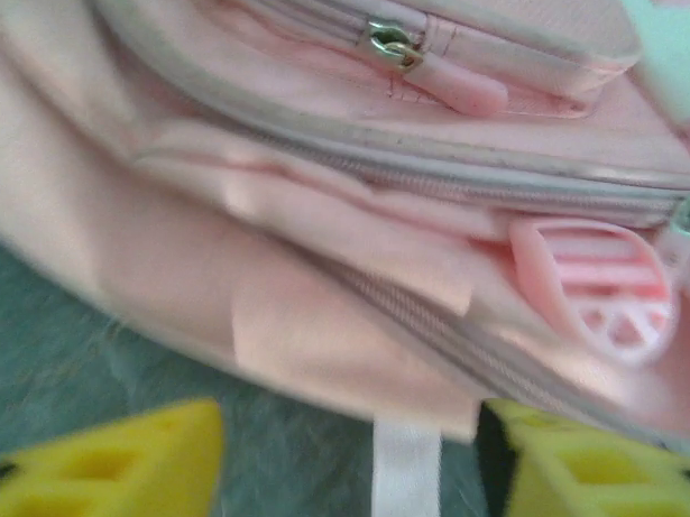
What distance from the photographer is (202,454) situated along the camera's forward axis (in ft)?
0.279

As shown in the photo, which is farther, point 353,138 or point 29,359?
point 29,359

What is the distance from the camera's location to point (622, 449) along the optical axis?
2.68 inches

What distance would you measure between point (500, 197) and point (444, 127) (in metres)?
0.024

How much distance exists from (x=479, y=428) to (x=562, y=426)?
0.020m

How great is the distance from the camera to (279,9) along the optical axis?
108mm

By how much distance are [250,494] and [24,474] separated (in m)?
0.095

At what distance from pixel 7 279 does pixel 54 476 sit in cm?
9.2

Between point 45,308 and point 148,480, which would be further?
point 45,308

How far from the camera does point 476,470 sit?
186mm

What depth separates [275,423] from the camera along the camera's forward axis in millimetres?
155

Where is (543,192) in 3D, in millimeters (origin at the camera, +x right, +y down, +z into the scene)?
(53, -18, 118)

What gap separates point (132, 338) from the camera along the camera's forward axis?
0.467 feet

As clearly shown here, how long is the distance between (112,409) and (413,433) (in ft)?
0.359

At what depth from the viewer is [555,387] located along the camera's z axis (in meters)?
0.109

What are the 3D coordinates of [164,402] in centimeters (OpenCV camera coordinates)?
(-5.8, 4.6, 14.1)

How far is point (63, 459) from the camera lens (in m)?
0.069

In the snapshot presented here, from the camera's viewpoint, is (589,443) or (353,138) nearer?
(589,443)

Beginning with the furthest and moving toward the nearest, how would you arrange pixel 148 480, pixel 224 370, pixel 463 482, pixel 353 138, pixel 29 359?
1. pixel 463 482
2. pixel 224 370
3. pixel 29 359
4. pixel 353 138
5. pixel 148 480

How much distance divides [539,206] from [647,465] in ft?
0.236

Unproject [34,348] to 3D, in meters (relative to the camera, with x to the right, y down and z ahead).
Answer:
(-0.093, 0.027, 0.130)

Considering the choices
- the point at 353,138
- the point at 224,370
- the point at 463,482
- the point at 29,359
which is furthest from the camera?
the point at 463,482

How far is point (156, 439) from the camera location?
0.244 feet
